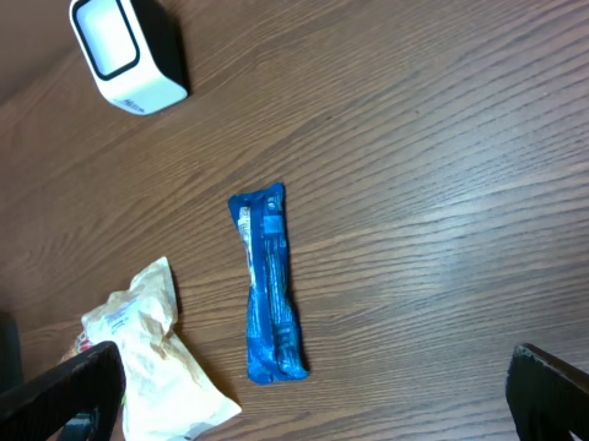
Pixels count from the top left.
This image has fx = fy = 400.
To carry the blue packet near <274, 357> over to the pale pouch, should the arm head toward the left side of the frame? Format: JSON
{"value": "yes"}
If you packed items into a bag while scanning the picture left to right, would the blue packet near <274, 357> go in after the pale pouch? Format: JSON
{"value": "yes"}
